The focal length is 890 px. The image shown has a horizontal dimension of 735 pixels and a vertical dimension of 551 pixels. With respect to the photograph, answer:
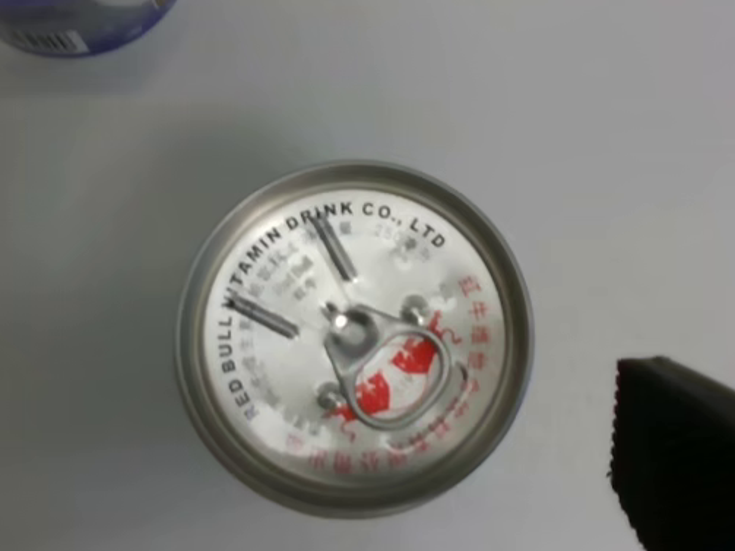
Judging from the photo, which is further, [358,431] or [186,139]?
[186,139]

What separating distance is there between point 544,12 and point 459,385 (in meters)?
0.139

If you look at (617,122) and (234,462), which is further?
(617,122)

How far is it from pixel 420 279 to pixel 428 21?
0.119m

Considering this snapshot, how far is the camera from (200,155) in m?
0.232

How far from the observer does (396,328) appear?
0.146 meters

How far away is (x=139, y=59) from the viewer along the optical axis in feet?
0.775

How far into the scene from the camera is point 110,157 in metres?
0.230

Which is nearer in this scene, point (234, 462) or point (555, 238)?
point (234, 462)

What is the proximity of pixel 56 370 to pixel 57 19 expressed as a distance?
84mm

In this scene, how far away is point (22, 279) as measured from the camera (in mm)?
222

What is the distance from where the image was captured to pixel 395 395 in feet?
0.479

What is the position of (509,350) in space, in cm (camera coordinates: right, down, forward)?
(2.3, 1.2, 14.8)

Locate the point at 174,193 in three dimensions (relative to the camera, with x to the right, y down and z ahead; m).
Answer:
(-0.050, -0.021, 0.229)

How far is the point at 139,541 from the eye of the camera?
0.212 meters

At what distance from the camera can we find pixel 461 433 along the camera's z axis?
0.146 metres

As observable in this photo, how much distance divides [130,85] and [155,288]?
0.182 feet
